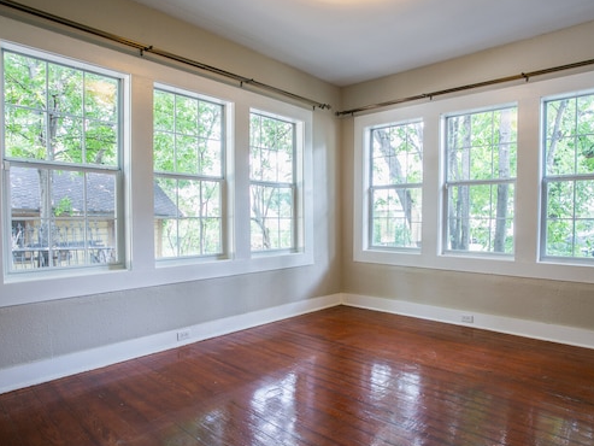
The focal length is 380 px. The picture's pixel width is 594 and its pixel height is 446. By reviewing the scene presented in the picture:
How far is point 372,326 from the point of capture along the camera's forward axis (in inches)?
168

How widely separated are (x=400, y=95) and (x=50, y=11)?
3.58 metres

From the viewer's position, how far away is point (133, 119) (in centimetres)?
336

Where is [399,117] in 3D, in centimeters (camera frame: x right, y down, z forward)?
(129, -132, 477)

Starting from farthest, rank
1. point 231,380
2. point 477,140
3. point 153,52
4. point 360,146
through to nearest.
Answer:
point 360,146 > point 477,140 > point 153,52 > point 231,380

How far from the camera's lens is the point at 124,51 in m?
3.32

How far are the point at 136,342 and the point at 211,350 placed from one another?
633 mm

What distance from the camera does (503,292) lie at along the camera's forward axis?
393cm

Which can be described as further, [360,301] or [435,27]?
[360,301]

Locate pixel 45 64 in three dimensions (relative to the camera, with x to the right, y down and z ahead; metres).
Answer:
(-1.87, -1.18, 3.03)

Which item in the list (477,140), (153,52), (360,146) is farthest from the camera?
(360,146)

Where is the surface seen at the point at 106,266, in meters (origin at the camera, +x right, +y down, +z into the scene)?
(-1.59, 0.37, 3.32)

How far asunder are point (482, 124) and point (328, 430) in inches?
141

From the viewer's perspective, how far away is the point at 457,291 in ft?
14.0

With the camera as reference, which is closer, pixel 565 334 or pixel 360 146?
pixel 565 334

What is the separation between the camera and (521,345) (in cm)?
350

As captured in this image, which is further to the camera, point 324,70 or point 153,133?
point 324,70

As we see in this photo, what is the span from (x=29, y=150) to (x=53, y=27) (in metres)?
0.92

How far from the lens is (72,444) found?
208 centimetres

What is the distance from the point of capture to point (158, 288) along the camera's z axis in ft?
11.6

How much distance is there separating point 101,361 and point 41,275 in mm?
815

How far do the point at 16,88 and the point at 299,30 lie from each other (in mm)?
2397

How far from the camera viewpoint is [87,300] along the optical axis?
3.11 meters
